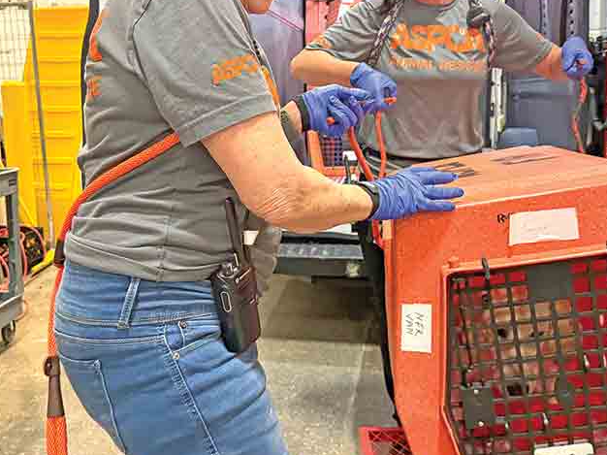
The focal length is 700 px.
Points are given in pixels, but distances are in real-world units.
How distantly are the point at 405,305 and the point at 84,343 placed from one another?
0.53 m

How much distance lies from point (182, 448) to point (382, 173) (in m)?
0.99

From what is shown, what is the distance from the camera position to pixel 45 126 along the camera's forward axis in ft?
16.8

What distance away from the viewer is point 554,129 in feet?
13.4

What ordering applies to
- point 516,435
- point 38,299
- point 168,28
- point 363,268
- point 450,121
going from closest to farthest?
point 168,28, point 516,435, point 450,121, point 363,268, point 38,299

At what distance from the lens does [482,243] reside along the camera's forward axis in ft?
3.95

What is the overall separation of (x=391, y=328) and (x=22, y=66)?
5.39 metres

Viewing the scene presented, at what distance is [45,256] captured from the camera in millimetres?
4728

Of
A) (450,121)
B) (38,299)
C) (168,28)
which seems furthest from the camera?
(38,299)

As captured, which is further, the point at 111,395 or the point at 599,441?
the point at 599,441

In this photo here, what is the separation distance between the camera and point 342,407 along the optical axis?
8.94ft

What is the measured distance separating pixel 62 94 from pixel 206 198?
14.8 feet

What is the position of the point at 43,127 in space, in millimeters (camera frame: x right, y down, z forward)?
(-1767, -678, 4726)

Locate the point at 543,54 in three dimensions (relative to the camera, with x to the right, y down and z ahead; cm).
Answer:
(76, -55, 222)

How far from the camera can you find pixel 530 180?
1.29m

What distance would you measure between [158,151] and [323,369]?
2.25 meters

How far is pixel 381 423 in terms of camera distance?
2615mm

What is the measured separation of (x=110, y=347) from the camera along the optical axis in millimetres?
1016

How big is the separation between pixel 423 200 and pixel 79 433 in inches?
73.9

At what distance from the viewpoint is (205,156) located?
1000 mm

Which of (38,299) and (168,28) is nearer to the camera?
(168,28)

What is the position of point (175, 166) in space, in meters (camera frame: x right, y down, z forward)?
(-0.18, -0.09, 1.00)
